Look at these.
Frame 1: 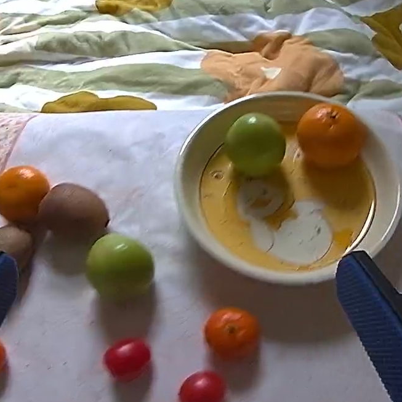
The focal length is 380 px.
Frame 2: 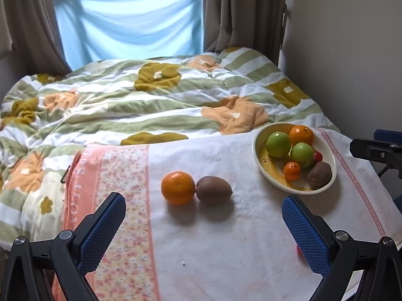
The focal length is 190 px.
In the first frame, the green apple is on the left.
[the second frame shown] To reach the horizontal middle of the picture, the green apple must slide left.
